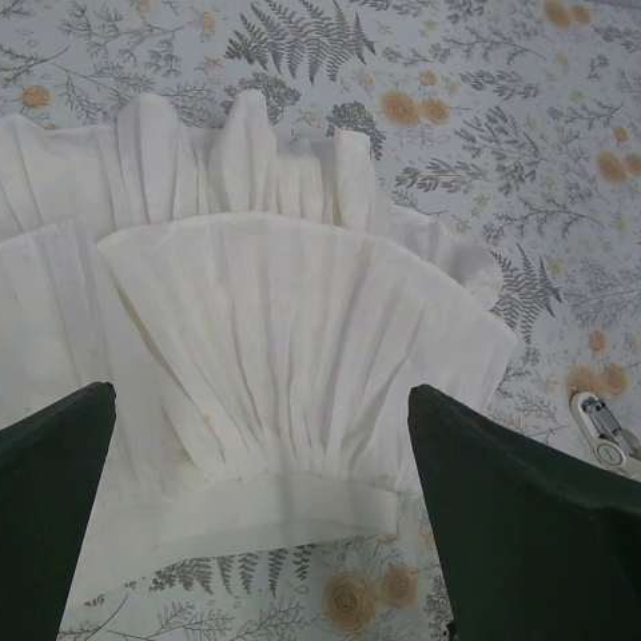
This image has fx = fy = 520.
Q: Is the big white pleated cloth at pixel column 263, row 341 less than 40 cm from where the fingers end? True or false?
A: True.
